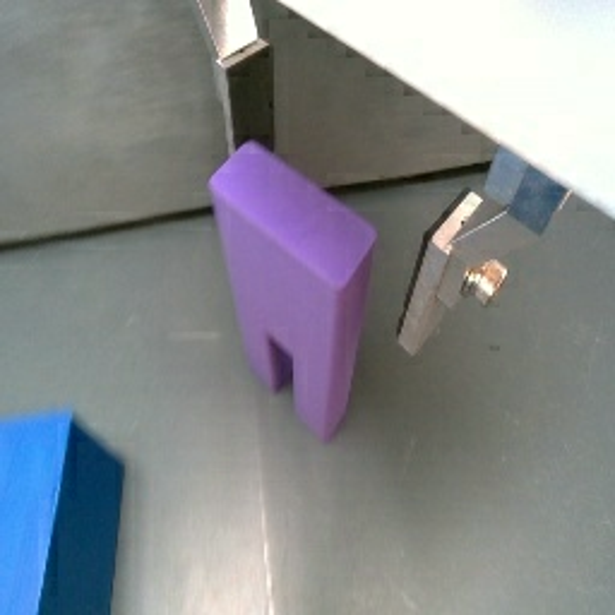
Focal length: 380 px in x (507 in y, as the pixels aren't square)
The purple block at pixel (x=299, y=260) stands 10.0 centimetres high.
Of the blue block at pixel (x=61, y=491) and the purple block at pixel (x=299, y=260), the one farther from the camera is the blue block.
